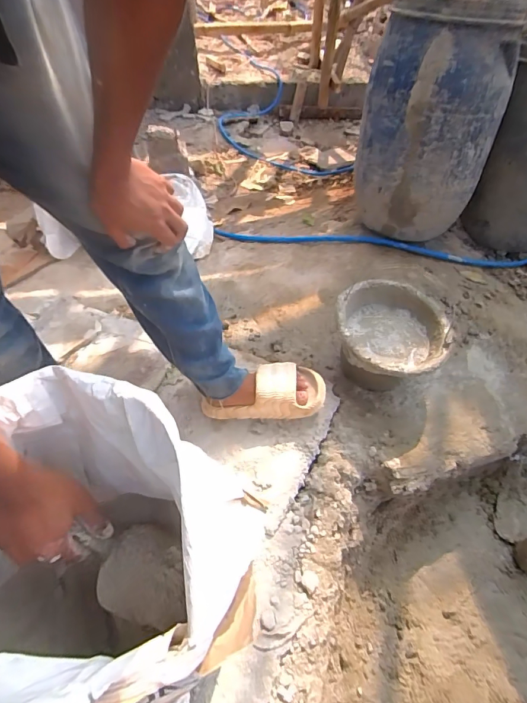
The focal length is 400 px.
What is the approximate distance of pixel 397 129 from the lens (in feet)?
3.25

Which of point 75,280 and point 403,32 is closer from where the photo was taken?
point 403,32

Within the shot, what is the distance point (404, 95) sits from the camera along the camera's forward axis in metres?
0.93

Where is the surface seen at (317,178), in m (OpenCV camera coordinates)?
(0.279, -0.873, 1.950)

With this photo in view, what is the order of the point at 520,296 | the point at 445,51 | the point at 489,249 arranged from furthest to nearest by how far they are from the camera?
1. the point at 489,249
2. the point at 520,296
3. the point at 445,51

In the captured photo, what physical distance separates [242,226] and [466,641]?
1408mm

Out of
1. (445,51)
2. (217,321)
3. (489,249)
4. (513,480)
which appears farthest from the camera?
(489,249)

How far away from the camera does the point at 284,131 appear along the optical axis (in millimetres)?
2312

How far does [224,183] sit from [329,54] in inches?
39.81

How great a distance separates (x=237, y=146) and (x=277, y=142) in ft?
0.82

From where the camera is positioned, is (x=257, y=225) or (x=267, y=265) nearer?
(x=267, y=265)

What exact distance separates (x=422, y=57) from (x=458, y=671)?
4.324 feet

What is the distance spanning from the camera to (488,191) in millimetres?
1153

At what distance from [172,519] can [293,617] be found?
27.1cm

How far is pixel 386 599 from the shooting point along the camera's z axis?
0.84m

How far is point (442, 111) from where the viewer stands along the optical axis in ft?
2.98

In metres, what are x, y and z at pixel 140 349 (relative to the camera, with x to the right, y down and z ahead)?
(-0.301, -0.010, 1.031)

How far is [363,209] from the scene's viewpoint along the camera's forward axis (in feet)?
4.23

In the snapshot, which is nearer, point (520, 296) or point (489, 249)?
point (520, 296)

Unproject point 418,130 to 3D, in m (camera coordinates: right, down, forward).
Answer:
(0.400, -0.570, 0.966)

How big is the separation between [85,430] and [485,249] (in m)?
1.36

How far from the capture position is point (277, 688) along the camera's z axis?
60.5 centimetres

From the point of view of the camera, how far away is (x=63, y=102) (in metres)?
0.45
